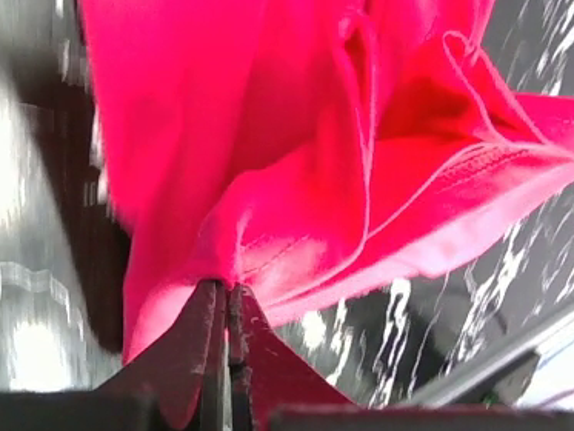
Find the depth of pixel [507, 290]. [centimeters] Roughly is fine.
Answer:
About 53cm from the camera.
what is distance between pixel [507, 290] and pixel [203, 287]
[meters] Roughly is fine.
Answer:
Looks like 0.45m.
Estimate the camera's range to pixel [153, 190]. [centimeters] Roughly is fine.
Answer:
Approximately 23cm.
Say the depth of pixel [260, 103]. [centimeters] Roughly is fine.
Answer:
Around 23cm.
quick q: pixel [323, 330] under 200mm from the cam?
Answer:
No
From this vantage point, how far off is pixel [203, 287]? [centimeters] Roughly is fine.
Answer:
Depth: 13cm.
